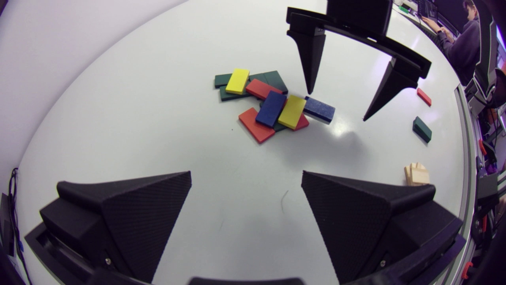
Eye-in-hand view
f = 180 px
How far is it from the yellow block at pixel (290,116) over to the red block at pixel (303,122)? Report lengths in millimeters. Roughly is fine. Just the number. 18
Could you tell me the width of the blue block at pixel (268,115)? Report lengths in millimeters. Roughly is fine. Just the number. 22
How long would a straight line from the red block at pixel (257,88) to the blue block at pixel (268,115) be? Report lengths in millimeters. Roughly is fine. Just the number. 45
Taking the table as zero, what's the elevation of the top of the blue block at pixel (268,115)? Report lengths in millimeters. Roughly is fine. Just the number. 18
